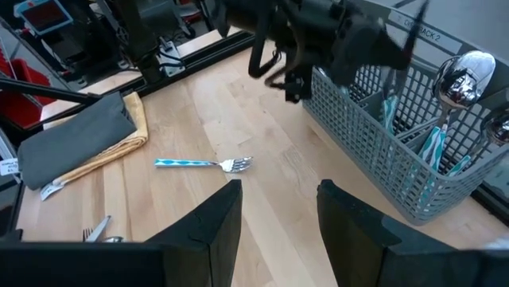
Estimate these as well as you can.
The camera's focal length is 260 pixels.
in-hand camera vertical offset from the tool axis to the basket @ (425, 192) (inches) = 4 down
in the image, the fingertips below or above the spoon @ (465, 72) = below
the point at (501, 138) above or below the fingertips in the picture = above
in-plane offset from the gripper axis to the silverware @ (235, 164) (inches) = 2 to the left, 6 down
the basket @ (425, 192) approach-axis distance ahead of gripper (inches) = 6
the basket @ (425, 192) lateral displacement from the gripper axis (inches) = 7 to the right
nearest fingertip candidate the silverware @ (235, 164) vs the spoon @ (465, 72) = spoon
